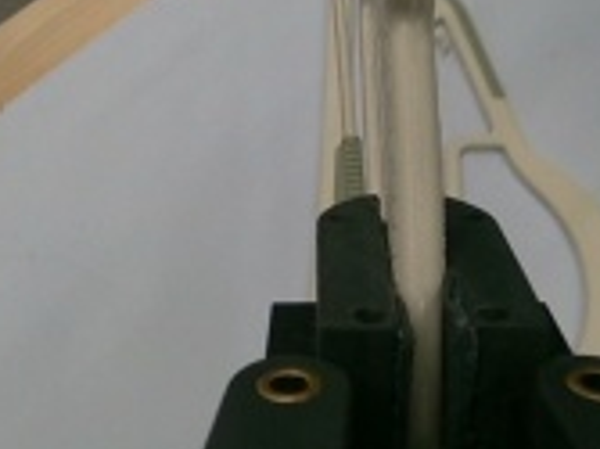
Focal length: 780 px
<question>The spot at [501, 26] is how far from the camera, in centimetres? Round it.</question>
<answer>39 cm</answer>
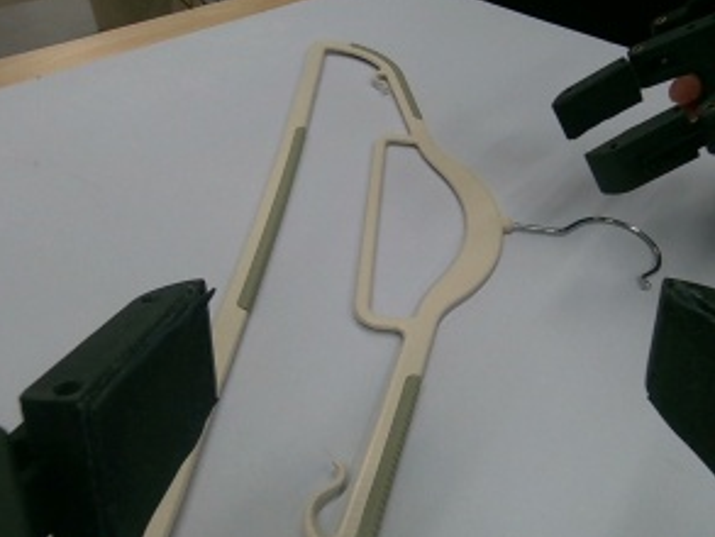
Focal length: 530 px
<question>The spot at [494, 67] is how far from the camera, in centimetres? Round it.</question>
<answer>42 cm</answer>
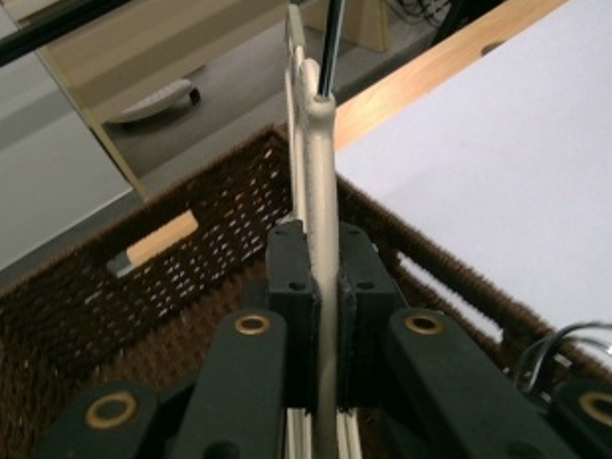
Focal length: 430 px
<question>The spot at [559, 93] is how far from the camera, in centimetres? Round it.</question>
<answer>48 cm</answer>
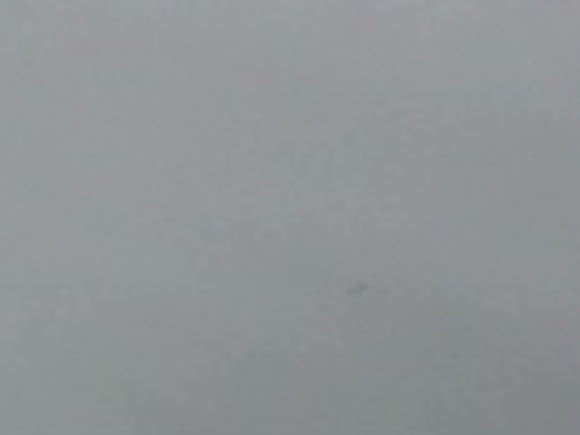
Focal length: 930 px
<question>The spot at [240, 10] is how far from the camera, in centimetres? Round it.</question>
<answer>36 cm</answer>
